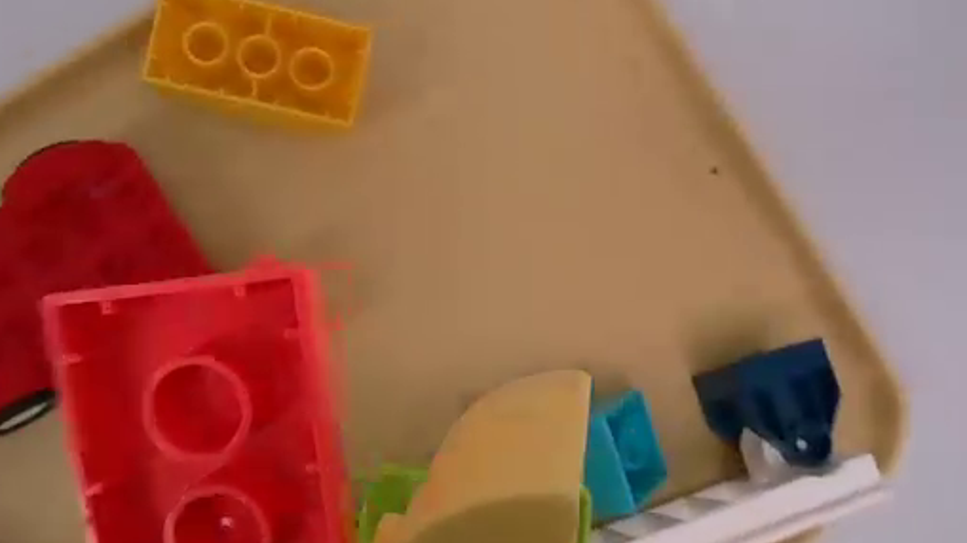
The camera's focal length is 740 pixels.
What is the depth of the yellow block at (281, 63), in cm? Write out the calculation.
Real size: about 6.7 cm
Edge pixels: (151, 31), (363, 84)
Size in the image = sqrt((363 - 151)^2 + (84 - 31)^2) = 219 px
Depth = focal length * real size / size in the image = 740 * 6.7 / 219 = 22.6 cm
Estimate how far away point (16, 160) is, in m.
0.244
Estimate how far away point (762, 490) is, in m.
0.229
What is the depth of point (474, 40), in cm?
26.1
